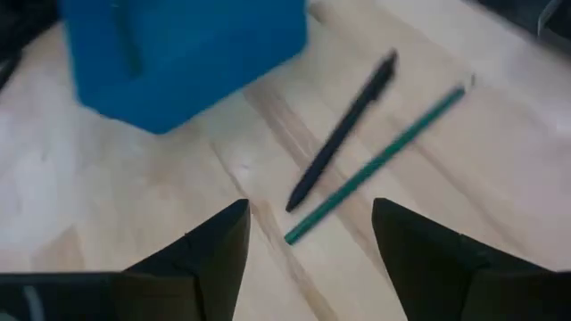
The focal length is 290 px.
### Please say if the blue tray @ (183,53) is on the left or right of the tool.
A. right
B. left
B

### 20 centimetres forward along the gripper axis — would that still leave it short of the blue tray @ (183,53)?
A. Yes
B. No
B

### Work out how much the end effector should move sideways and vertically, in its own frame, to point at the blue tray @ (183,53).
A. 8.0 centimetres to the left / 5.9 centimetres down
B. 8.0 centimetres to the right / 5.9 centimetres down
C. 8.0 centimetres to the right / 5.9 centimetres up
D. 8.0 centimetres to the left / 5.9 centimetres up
D

